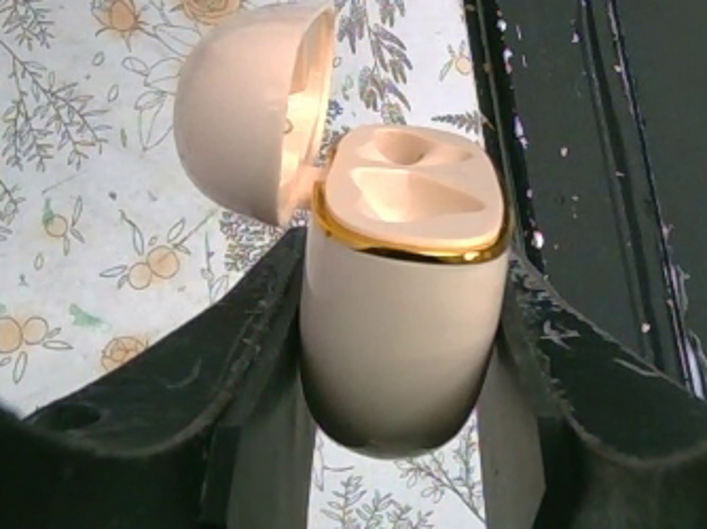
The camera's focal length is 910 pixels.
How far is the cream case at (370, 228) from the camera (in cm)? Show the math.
Actual size ≈ 5.1 cm
Edges: (256, 10), (468, 414)
Apparent size = sqrt((468 - 256)^2 + (414 - 10)^2) = 456 px
Depth = focal length * actual size / apparent size = 910 * 5.1 / 456 = 10.2 cm
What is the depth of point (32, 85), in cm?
35.7
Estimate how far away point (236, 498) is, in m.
0.07
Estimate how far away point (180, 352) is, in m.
0.09
